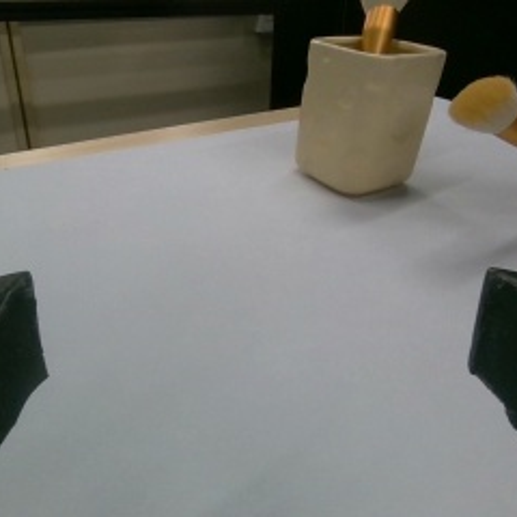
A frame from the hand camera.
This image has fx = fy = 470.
For the cream square-sided ceramic holder, the width is 10 centimetres.
Between the cream square-sided ceramic holder and the small brush located at (490, 110), the more distant from the lens is the cream square-sided ceramic holder.
Measured point to point, the cream square-sided ceramic holder located at (369, 91) and the small brush located at (490, 110) are 9 centimetres apart.
